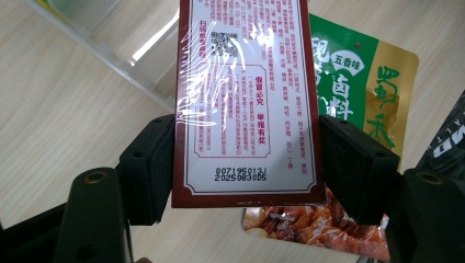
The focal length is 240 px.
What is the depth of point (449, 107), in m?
0.28
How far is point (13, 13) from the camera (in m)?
0.21
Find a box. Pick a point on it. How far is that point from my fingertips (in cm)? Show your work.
Where the fingertips would meet: at (254, 145), depth ≈ 11.2 cm
Box: at (250, 109), depth ≈ 8.8 cm
Ahead = object depth − fingertip depth = 8.8 − 11.2 = -2.4 cm
Right of the fingertips ≈ -0.4 cm
Down from the fingertips ≈ -1.5 cm
Total distance = √(ahead² + right² + down²) = √((-2.4)² + (-0.4)² + (-1.5)²) = 2.9 cm
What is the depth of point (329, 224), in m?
0.24
